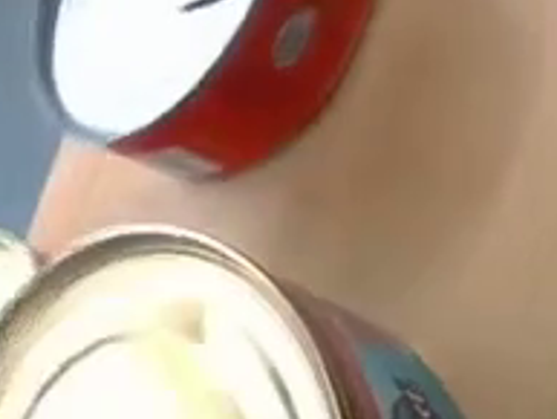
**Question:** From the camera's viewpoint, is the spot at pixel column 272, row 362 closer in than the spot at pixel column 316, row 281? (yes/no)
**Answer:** Yes

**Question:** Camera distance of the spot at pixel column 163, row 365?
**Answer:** 12.7 centimetres

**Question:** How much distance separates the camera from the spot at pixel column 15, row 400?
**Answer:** 14.1 centimetres

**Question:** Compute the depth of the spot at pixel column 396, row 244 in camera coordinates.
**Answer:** 18.9 centimetres

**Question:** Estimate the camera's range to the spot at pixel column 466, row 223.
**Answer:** 18.0 centimetres

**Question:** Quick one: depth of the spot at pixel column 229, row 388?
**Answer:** 11.9 centimetres

